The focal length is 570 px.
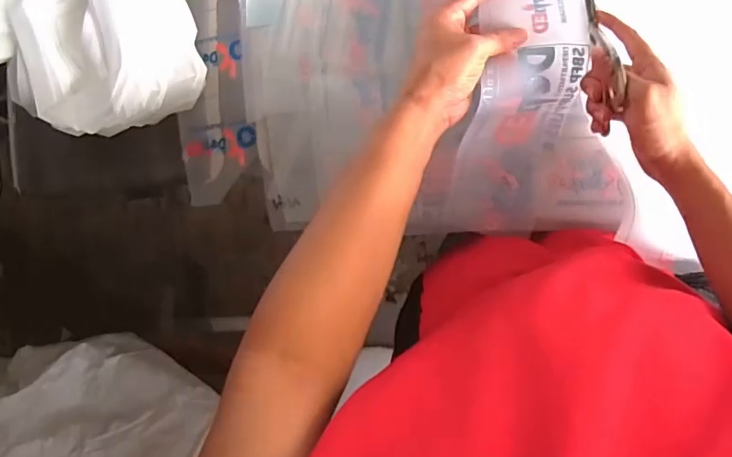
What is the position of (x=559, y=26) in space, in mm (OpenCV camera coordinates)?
(165, -182, 465)

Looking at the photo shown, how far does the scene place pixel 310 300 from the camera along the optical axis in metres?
0.383

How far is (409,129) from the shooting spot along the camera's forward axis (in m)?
0.442

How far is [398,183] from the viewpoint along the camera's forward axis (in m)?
0.439

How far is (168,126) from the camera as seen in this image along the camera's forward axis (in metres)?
0.685

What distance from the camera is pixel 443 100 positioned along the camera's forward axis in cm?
45.5

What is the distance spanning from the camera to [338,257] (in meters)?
0.402

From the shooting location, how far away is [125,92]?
1.636 ft

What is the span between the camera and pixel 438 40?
0.455 metres

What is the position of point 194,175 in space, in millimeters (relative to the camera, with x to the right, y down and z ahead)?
(-215, -64, 684)

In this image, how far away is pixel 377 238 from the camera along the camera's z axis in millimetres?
421
